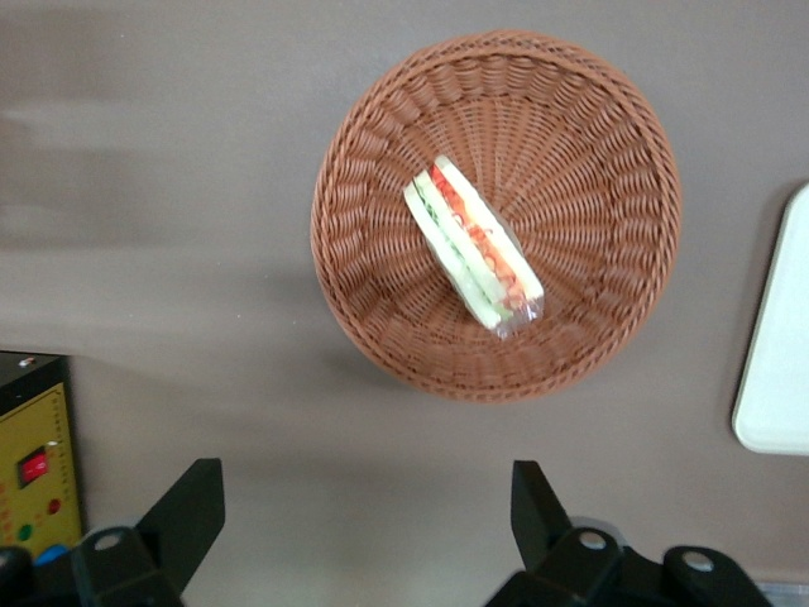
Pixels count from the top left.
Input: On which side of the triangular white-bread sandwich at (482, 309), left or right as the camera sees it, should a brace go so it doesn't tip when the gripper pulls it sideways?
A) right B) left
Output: B
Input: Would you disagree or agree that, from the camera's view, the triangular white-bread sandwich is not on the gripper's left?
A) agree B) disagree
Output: A
